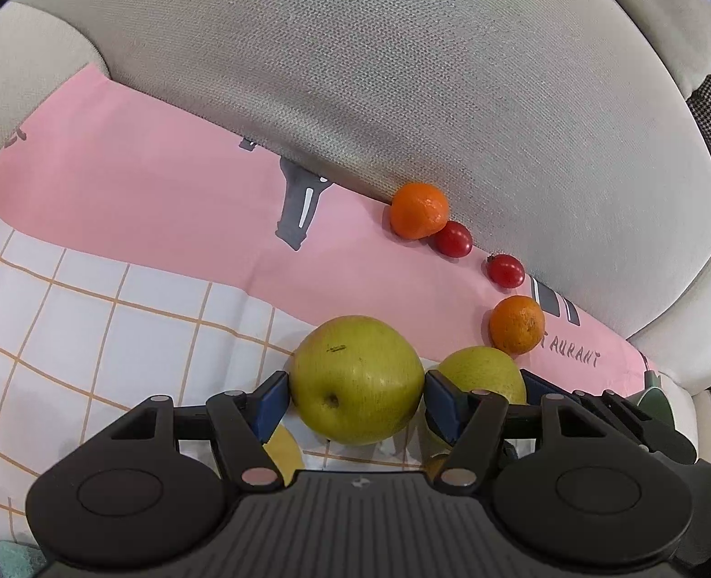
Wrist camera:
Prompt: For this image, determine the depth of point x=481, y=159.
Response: Around 9.2 in.

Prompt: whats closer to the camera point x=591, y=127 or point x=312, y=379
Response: Point x=312, y=379.

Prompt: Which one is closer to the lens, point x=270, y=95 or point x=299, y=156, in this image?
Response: Point x=270, y=95.

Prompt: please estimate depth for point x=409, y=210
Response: Around 9.3 in.

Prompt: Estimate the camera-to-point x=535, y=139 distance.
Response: Around 8.6 in.

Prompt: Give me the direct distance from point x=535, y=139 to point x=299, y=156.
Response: Around 7.2 in.

